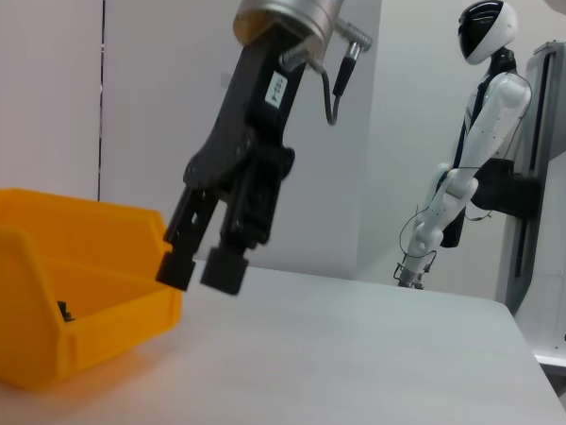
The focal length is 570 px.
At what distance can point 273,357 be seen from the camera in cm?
50.7

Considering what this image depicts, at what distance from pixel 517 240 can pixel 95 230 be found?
177.9cm

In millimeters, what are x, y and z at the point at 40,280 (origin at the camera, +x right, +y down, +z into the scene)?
(-157, 44, 373)

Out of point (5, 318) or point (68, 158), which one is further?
point (68, 158)

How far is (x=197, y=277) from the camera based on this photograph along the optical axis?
74.8 cm

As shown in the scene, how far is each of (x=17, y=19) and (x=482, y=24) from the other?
5.174 ft

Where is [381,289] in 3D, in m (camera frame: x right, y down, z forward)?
(0.129, 0.101, 0.755)

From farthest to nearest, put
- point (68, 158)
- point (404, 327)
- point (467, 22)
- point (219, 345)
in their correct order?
point (467, 22) > point (68, 158) > point (404, 327) > point (219, 345)

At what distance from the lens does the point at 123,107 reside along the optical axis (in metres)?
0.848

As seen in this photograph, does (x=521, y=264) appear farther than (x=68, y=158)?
Yes

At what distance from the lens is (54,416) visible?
1.258 feet

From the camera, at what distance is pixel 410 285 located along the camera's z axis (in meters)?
1.950

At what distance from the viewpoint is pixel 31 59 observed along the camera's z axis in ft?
2.267

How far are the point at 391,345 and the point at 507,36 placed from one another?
160.3cm

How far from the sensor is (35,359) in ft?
1.275

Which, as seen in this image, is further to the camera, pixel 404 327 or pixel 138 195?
pixel 138 195

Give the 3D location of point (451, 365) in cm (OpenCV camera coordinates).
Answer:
(15.1, 13.8, 52.3)

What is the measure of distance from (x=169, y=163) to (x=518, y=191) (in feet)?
4.785

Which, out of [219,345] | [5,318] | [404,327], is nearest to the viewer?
[5,318]

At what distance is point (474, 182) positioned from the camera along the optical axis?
1.799 m

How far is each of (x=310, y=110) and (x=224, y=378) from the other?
0.445 m

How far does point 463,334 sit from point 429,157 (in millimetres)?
1850

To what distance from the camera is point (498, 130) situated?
5.849ft
